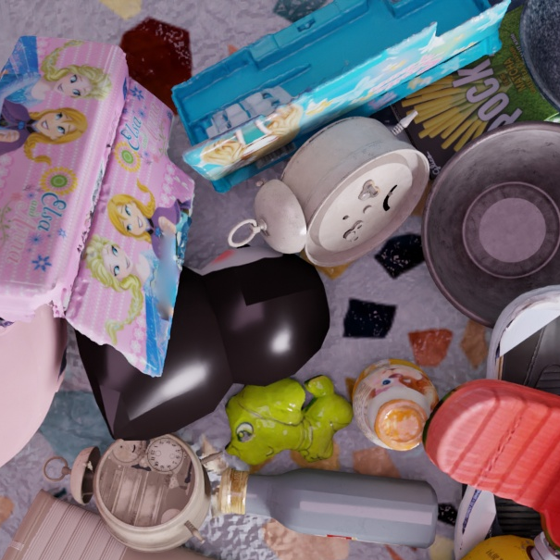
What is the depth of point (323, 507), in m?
0.630
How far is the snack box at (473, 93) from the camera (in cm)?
62.4
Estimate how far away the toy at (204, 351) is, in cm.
62.1
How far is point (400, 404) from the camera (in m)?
0.588
